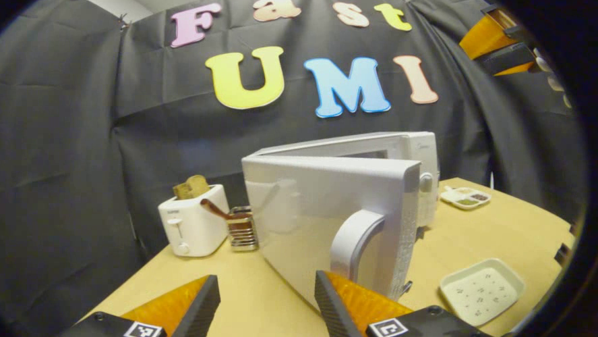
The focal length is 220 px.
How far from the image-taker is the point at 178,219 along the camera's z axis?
1.479 ft

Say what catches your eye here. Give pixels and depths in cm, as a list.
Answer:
- small metal rack (242,230): 51.6 cm
- toaster (191,227): 46.1 cm
- microwave door (327,217): 19.9 cm

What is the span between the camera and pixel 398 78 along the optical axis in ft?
2.979

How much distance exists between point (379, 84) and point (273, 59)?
49.9 centimetres

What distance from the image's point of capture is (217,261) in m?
0.463

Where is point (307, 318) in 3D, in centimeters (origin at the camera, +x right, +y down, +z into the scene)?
(2.7, 26.7, 26.6)

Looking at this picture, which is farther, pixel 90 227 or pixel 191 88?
pixel 191 88

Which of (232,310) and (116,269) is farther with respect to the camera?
(116,269)

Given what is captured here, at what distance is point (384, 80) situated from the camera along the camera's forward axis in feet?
2.956

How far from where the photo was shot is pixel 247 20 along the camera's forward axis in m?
0.835

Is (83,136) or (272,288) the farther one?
(83,136)

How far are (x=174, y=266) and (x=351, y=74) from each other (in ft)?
3.465

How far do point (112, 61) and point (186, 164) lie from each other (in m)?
0.767

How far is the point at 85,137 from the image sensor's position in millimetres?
518

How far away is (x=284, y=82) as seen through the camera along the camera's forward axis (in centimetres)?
84.8

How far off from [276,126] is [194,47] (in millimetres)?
621

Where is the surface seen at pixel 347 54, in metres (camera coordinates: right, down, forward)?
(0.255, -0.615, 0.884)

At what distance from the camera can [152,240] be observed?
2.567ft
